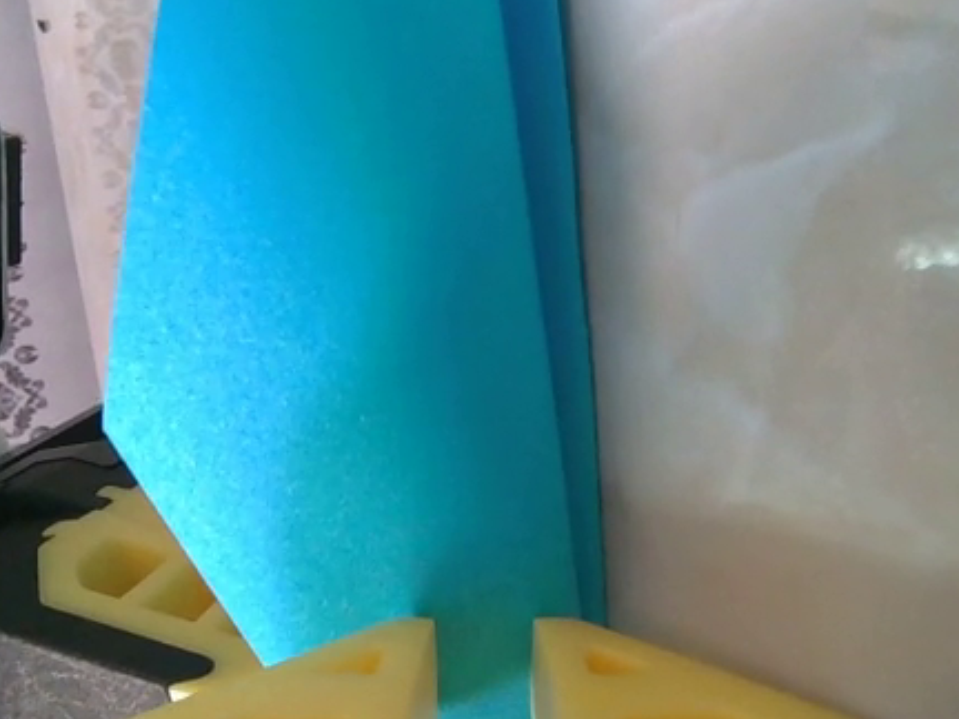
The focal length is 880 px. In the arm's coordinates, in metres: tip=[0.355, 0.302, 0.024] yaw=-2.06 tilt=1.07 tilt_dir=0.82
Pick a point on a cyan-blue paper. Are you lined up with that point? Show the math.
Cyan-blue paper: at (351, 409)
Where the gripper would land if it went straight down: (488, 658)
Offset right in the image ~ -0.011 m
Offset up in the image ~ 0.027 m
Image right, in the arm's axes = (cos(yaw), sin(yaw)) = (cos(-2.06), sin(-2.06)) = (-0.470, -0.883)
Image up, in the arm's axes = (-sin(yaw), cos(yaw)) = (0.883, -0.470)
Move = offset right * image right + offset up * image up = -0.011 * (-0.470, -0.883) + 0.027 * (0.883, -0.470) = (0.029, -0.003) m
Target = tip + move = (0.355, 0.302) + (0.029, -0.003) = (0.384, 0.299) m
Distance to move = sqrt(0.029**2 + (-0.003)**2) = 0.029 m
Lined up (within 0.02 m)? 0.029 >= 0.02, so no
